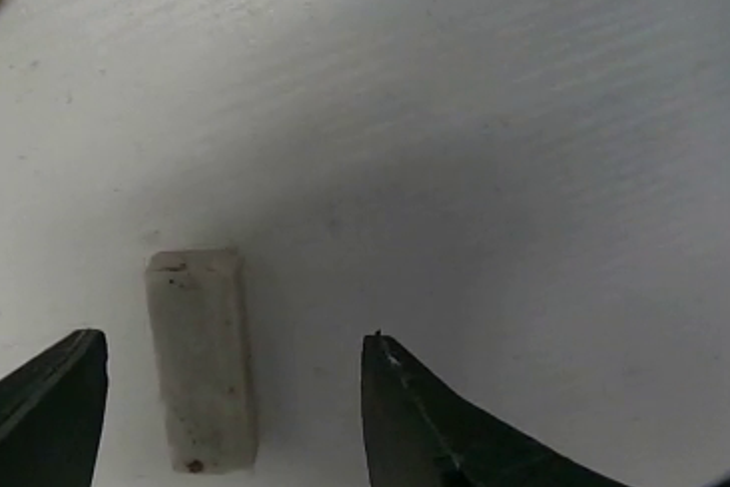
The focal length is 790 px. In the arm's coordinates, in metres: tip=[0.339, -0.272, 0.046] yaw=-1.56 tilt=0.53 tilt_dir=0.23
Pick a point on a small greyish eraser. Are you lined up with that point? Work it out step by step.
Small greyish eraser: pixel (190, 286)
Spot straight below the gripper: (252, 286)
Gap right in the picture ≈ -0.012 m
Gap up in the picture ≈ 0.003 m
Picture right, in the arm's axes = (cos(yaw), sin(yaw)) = (cos(-1.56), sin(-1.56)) = (0.011, -1.000)
Picture up, in the arm's axes = (-sin(yaw), cos(yaw)) = (1.000, 0.011)
Move = gap right × picture right + gap up × picture up = -0.012 × (0.011, -1.000) + 0.003 × (1.000, 0.011) = (0.003, 0.012) m
Goal = tip + move = (0.339, -0.272) + (0.003, 0.012) = (0.342, -0.260) m
Distance to move = √(0.003² + 0.012²) = 0.012 m
Lined up (within 0.02 m)? 0.012 < 0.02, so yes
